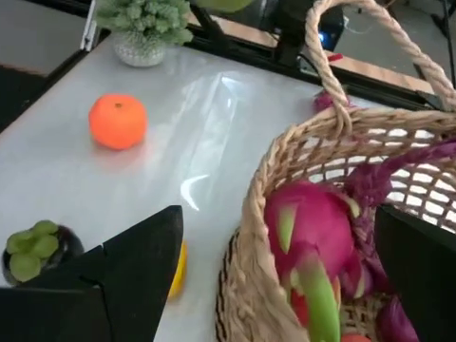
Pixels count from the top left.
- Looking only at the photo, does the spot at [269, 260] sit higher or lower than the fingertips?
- The spot at [269, 260] is lower in the photo.
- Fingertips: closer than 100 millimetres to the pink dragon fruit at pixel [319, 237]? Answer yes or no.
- No
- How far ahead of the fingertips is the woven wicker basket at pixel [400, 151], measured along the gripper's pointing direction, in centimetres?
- Something like 18.1 centimetres.
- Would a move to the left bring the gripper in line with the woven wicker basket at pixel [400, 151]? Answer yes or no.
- No
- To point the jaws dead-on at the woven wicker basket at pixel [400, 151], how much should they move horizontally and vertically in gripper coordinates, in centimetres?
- Move the gripper 12.5 centimetres to the right and 3.1 centimetres down.
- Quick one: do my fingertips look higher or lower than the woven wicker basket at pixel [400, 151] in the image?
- In the image, the fingertips appear lower than the woven wicker basket at pixel [400, 151].
